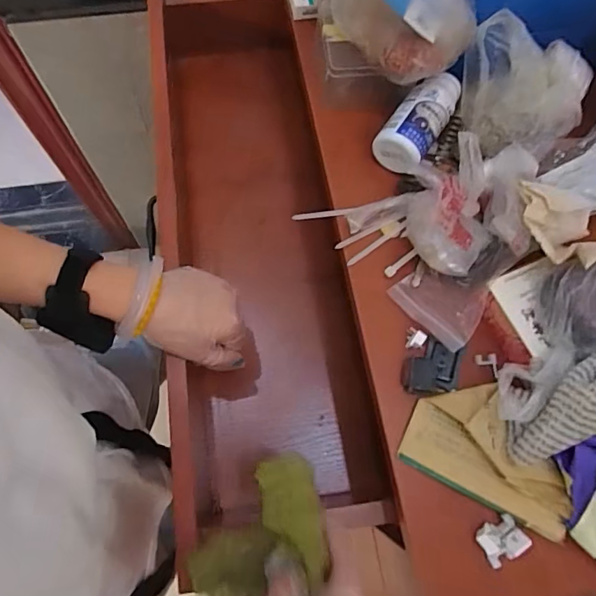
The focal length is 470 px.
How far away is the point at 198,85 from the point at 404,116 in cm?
37.4

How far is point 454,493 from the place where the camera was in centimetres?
40.6

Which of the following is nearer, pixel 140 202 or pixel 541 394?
pixel 541 394

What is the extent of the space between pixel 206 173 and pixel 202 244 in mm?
105

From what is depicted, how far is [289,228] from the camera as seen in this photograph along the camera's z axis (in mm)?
618

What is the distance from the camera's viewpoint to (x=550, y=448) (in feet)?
1.207

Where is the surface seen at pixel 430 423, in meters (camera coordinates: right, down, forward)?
(0.107, 0.101, 0.413)

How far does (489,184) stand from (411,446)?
23.7cm

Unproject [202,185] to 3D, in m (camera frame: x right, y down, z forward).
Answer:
(-0.138, -0.162, 0.646)

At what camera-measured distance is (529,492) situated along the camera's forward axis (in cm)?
38.9

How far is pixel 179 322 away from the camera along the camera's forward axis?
408 millimetres

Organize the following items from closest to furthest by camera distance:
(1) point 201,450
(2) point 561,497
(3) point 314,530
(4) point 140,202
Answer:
(3) point 314,530
(2) point 561,497
(1) point 201,450
(4) point 140,202

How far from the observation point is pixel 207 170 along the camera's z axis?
649 mm

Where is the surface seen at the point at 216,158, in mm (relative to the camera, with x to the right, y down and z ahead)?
(-121, -205, 656)

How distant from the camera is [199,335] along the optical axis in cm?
41.3

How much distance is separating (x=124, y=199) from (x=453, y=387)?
1.003 m

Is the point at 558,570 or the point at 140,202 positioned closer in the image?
the point at 558,570

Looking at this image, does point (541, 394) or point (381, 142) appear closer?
point (541, 394)

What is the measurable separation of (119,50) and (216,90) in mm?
174

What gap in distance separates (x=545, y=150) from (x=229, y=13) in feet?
1.529

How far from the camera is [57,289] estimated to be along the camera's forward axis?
14.76 inches

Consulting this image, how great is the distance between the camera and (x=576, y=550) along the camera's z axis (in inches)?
15.79

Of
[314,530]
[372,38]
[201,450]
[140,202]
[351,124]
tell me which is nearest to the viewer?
[314,530]
